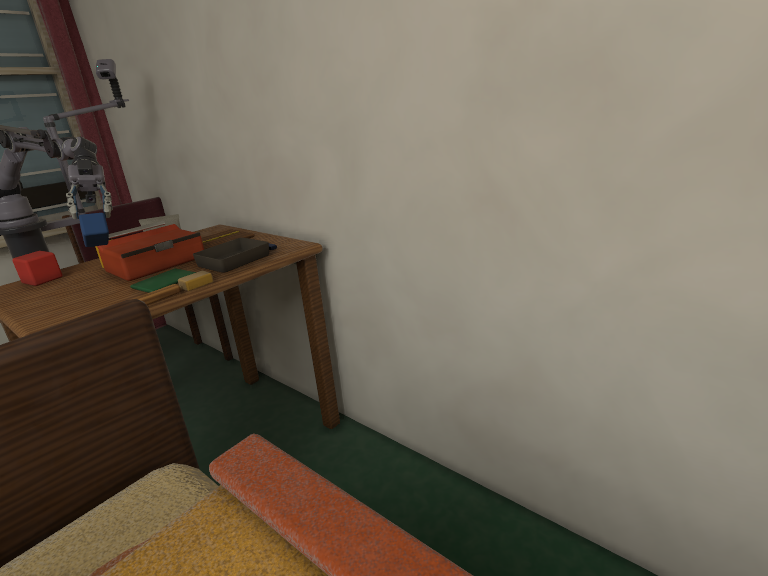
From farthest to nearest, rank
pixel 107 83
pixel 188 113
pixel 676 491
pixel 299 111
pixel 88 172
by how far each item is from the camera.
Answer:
1. pixel 107 83
2. pixel 188 113
3. pixel 299 111
4. pixel 88 172
5. pixel 676 491

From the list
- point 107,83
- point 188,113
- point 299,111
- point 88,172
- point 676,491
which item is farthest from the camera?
point 107,83

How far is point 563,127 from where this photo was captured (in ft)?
3.130

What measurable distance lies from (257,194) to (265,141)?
0.227 m

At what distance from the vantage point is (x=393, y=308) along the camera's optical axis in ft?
4.870

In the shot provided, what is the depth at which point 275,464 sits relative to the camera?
0.798 meters

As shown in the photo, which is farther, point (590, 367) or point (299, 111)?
point (299, 111)

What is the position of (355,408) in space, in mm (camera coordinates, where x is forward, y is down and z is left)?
(1836, 494, 117)

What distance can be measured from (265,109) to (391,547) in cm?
140.5

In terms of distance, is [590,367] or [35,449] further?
[590,367]

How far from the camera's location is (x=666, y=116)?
0.833 m

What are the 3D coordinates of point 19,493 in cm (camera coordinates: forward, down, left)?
(89.0, 40.8, 72.4)

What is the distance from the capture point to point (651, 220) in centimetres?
90.9

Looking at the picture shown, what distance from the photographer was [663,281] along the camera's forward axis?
93.4cm

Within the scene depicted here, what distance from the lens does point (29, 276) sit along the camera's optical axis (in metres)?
1.358

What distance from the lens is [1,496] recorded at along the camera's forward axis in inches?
34.16

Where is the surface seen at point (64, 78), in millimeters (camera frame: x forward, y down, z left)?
(2209, -1033, 1575)

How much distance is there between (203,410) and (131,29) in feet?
5.520

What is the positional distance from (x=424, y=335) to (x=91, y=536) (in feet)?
3.138

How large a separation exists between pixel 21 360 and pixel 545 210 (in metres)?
1.127

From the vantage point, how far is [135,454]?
1.058 meters

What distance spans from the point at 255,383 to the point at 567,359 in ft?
5.033

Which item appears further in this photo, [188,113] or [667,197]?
[188,113]
